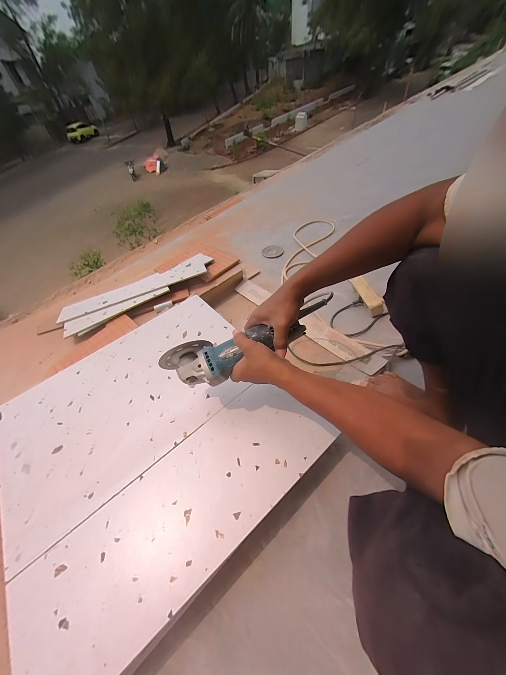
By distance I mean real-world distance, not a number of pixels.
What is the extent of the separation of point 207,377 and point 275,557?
36.8 centimetres

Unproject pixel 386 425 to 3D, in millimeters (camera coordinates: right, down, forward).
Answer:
(158, 102, 280)

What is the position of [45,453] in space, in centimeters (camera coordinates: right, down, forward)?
(-43.7, 24.2, 50.4)

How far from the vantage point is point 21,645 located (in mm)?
339

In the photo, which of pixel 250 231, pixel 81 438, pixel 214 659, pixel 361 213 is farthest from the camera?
pixel 250 231

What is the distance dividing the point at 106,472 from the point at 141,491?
0.295ft

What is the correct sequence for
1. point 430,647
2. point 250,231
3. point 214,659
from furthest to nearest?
point 250,231, point 214,659, point 430,647

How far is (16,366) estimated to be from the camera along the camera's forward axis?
803 millimetres

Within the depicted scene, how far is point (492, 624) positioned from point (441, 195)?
393 mm

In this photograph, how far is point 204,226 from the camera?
55.02 inches

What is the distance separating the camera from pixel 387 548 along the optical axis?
0.189 m

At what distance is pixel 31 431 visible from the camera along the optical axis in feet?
1.770

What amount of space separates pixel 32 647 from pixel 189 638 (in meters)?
0.223

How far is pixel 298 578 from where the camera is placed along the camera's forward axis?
434mm

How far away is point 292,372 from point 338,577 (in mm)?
398

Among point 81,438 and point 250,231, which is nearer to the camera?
point 81,438

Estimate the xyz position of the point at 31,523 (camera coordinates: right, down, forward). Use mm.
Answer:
(-397, 329, 430)

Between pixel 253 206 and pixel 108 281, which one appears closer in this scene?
pixel 108 281

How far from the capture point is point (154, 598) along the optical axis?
0.358m

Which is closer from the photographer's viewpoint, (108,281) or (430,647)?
(430,647)

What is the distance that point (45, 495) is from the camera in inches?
17.87

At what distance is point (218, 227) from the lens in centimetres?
134.2

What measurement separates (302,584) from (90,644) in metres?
0.329
